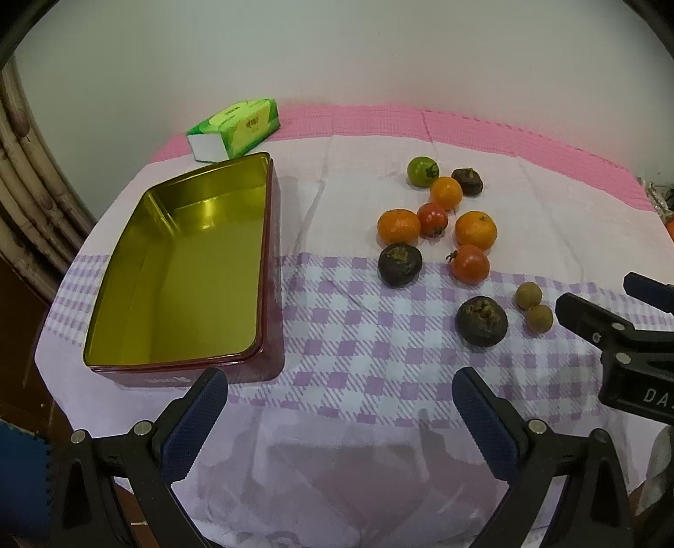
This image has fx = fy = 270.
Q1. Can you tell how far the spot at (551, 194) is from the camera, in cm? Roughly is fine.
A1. 29cm

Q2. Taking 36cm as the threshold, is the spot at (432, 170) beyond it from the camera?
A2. no

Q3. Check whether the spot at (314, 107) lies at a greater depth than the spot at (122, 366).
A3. yes

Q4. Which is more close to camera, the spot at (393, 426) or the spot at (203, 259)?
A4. the spot at (393, 426)

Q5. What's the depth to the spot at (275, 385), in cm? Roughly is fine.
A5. 18cm

